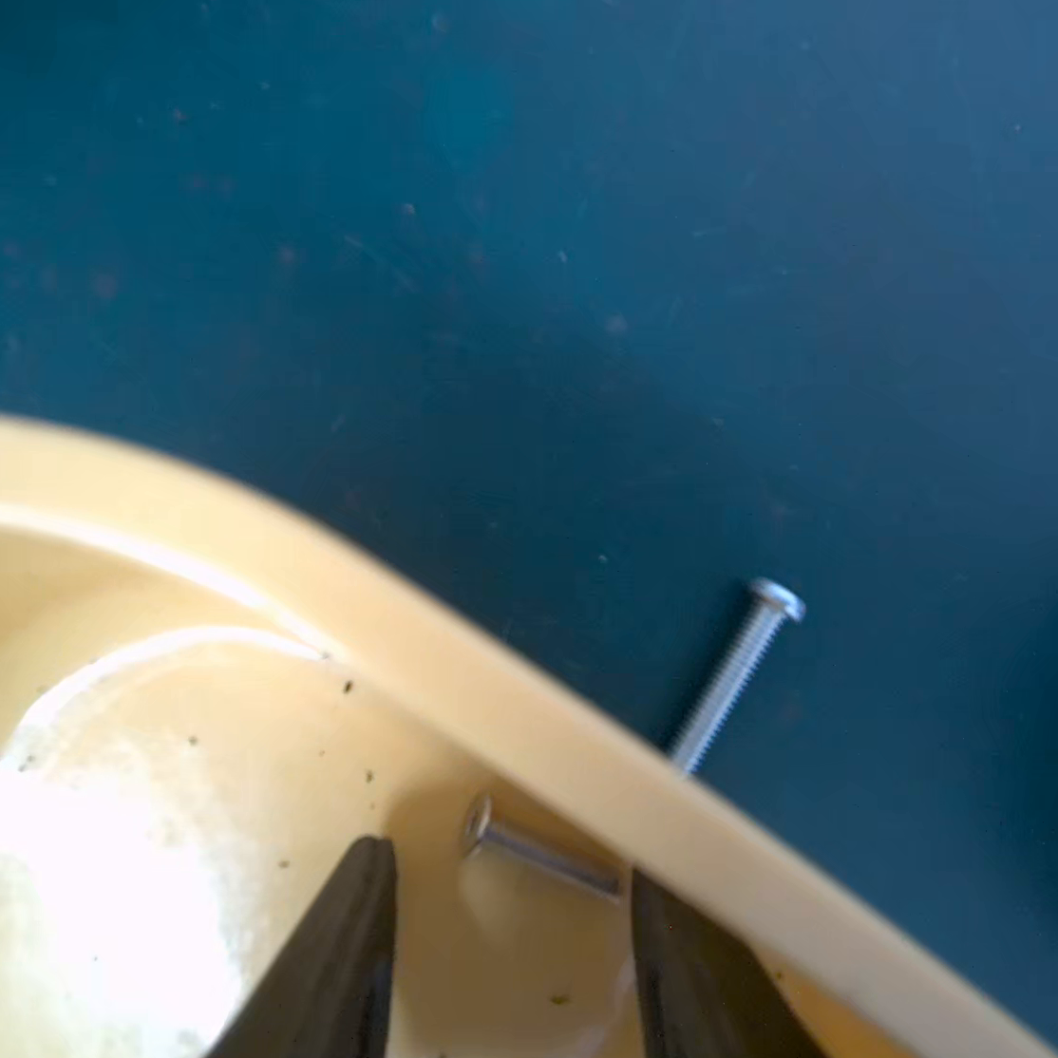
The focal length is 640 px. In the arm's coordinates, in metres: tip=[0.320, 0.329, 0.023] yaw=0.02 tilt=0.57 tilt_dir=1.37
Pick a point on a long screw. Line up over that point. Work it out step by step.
Long screw: at (742, 670)
Spot straight below the gripper: (496, 866)
Gap right in the image ≈ 0.045 m
Gap up in the image ≈ 0.028 m
Image right, in the arm's axes = (cos(yaw), sin(yaw)) = (cos(0.02), sin(0.02)) = (1.000, 0.020)
Image up, in the arm's axes = (-sin(yaw), cos(yaw)) = (-0.020, 1.000)
Move = gap right × image right + gap up × image up = 0.045 × (1.000, 0.020) + 0.028 × (-0.020, 1.000) = (0.044, 0.029) m
New position = tip + move = (0.320, 0.329) + (0.044, 0.029) = (0.364, 0.358) m
Length of the move = √(0.044² + 0.029²) = 0.053 m
Lined up before moving (within 0.02 m)? 0.053 ≥ 0.02, so no
